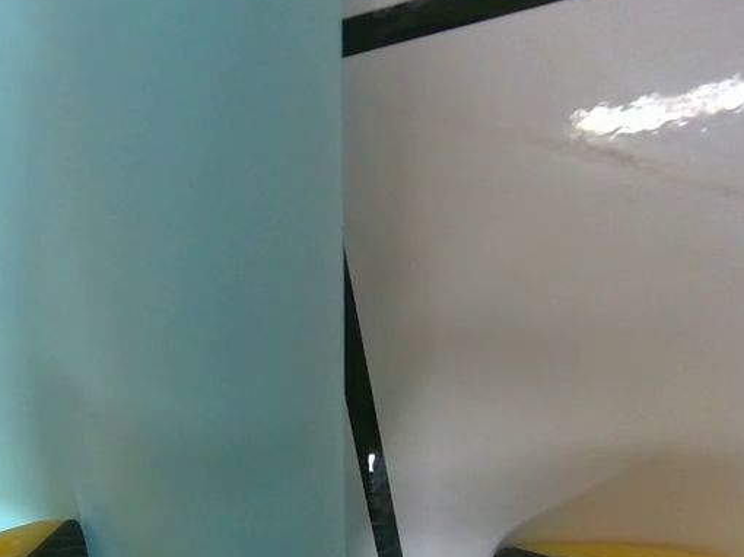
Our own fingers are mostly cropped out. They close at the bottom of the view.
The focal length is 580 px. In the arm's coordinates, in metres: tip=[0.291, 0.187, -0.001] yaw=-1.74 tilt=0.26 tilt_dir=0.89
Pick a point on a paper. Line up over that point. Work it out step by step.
Paper: pixel (118, 269)
Where the gripper would land: (304, 546)
Offset right in the picture ≈ -0.021 m
Offset up in the picture ≈ 0.047 m
Picture right, in the arm's axes = (cos(yaw), sin(yaw)) = (cos(-1.74), sin(-1.74)) = (-0.168, -0.986)
Picture up, in the arm's axes = (-sin(yaw), cos(yaw)) = (0.986, -0.168)
Move = offset right × picture right + offset up × picture up = -0.021 × (-0.168, -0.986) + 0.047 × (0.986, -0.168) = (0.050, 0.013) m
Goal = tip + move = (0.291, 0.187) + (0.050, 0.013) = (0.341, 0.200) m
Length of the move = √(0.050² + 0.013²) = 0.052 m
Already lined up (within 0.02 m)? 0.052 ≥ 0.02, so no
